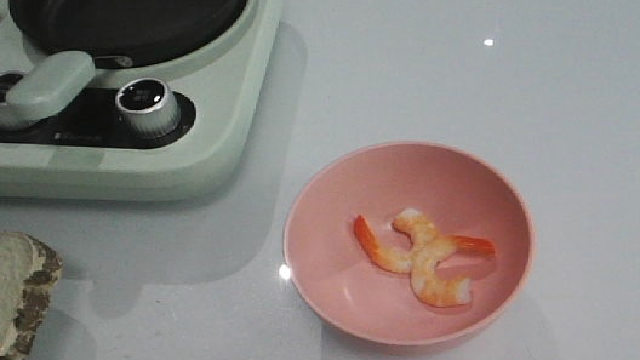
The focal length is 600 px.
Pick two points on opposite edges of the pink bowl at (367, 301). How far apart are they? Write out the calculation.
True size ≈ 13.0 cm
Edges: (285, 244), (532, 244)
Size in the image = 532 - 285 = 247 px
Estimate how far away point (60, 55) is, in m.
0.354
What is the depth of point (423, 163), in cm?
36.0
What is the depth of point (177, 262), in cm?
38.7
